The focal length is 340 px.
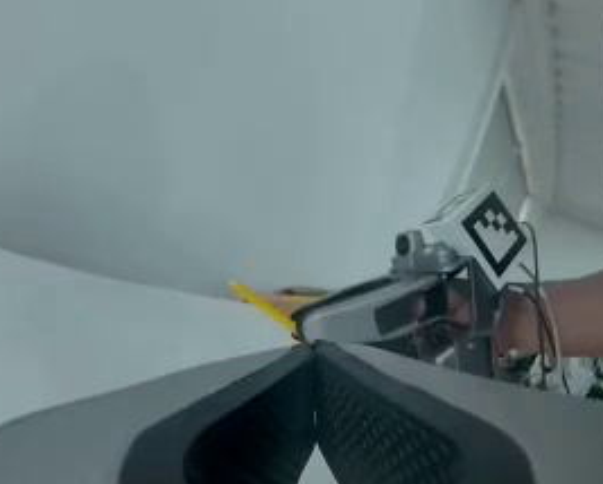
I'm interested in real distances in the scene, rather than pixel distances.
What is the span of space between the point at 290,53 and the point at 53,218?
520mm

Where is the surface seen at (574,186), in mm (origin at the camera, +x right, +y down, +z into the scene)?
(3160, -516, 3324)

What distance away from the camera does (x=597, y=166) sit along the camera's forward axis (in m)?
2.741

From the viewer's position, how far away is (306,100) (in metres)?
0.701

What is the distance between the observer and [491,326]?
23.1 cm

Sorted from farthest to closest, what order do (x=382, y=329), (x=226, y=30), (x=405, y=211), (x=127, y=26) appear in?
(x=405, y=211) → (x=226, y=30) → (x=127, y=26) → (x=382, y=329)

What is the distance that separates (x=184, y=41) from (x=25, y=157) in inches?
11.21

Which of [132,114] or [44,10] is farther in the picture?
[132,114]

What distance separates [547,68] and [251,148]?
249.4cm

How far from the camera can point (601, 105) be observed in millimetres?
2012

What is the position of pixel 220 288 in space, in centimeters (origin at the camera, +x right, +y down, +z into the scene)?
(-17.7, 10.4, 74.3)

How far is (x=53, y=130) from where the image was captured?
367mm

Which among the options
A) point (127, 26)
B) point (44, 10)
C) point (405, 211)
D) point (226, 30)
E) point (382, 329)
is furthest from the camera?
point (405, 211)

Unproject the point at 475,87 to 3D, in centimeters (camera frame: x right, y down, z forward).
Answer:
(84.2, -71.1, 141.5)

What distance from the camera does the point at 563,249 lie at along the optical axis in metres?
4.247

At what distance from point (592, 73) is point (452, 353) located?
2762 mm

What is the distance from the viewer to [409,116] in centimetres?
107.5

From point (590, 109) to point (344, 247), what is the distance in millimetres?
2620

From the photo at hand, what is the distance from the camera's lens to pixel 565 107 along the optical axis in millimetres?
2286

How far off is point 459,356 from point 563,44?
259.6 cm

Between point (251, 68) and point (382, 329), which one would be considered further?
point (251, 68)

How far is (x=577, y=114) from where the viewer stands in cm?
228.3
